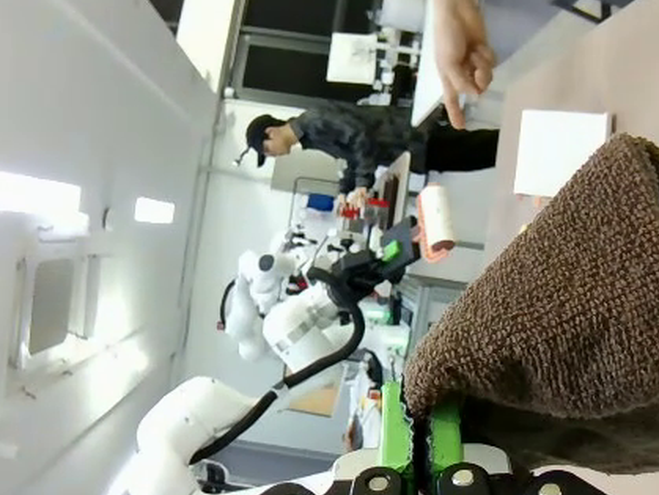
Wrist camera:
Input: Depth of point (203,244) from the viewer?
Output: Approximately 5.48m.
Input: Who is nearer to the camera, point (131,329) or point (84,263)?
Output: Closer: point (84,263)
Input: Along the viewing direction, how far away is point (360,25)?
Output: Close to 5.56m.
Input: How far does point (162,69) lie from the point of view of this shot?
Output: Close to 4.07m.
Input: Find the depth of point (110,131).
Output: Point (110,131) sits about 3.29m away.
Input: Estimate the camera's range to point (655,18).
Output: That's 0.52m.
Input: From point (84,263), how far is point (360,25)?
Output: Straight line: 3.80m.
